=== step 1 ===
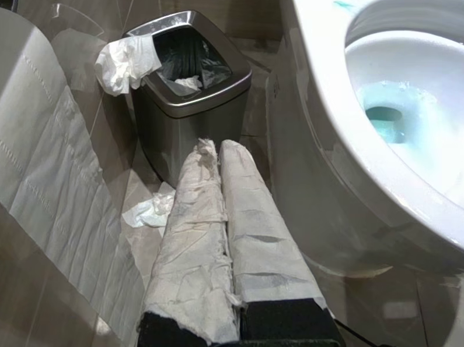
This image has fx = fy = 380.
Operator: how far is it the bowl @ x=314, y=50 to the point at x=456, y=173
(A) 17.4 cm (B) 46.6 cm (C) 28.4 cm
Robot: (C) 28.4 cm
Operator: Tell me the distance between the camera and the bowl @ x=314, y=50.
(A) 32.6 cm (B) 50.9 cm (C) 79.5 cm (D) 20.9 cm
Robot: (B) 50.9 cm
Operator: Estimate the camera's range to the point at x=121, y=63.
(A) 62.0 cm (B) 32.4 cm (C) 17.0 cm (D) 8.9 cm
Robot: (A) 62.0 cm
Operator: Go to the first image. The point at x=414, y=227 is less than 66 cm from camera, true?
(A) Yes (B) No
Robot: (A) Yes
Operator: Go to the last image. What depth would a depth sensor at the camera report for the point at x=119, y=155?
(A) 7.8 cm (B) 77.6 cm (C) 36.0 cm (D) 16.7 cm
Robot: (B) 77.6 cm
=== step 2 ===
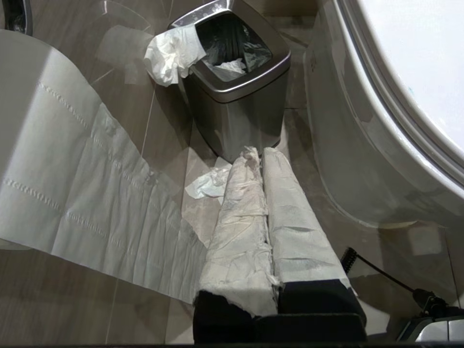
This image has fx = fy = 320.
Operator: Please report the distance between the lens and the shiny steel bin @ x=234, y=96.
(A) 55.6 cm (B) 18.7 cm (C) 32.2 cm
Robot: (A) 55.6 cm
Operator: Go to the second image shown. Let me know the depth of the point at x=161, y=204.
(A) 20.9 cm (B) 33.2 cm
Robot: (B) 33.2 cm
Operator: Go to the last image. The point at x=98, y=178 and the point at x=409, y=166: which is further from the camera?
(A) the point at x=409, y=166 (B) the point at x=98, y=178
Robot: (A) the point at x=409, y=166
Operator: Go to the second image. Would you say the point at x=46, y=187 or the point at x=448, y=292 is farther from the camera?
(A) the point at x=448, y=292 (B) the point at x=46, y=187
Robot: (A) the point at x=448, y=292
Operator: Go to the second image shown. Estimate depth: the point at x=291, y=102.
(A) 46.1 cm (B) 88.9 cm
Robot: (B) 88.9 cm
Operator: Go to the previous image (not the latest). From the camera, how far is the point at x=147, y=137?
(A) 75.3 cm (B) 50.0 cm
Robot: (A) 75.3 cm
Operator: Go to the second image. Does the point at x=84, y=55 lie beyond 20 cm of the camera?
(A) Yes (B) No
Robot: (A) Yes
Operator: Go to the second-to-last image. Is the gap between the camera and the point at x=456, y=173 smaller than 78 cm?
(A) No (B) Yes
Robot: (B) Yes
